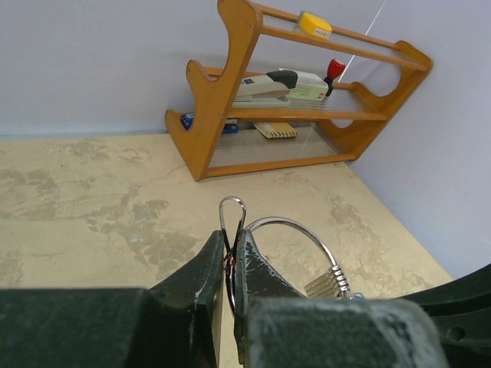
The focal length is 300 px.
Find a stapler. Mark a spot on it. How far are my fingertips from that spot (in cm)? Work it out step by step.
Where the fingertips would meet: pixel (232, 236), depth ≈ 14.8 cm
Stapler: pixel (265, 91), depth ≈ 52.1 cm
Forward = object depth - fingertip depth = 52.1 - 14.8 = 37.3 cm
Right of the fingertips ≈ 3.6 cm
Down from the fingertips ≈ -19.1 cm
Total distance = √(forward² + right² + down²) = √(37.3² + 3.6² + (-19.1)²) = 42.1 cm
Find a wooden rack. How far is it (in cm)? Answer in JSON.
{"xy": [207, 156], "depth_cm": 51.6}
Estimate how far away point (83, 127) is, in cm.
56.8
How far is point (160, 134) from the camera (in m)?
0.626
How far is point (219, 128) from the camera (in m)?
0.478
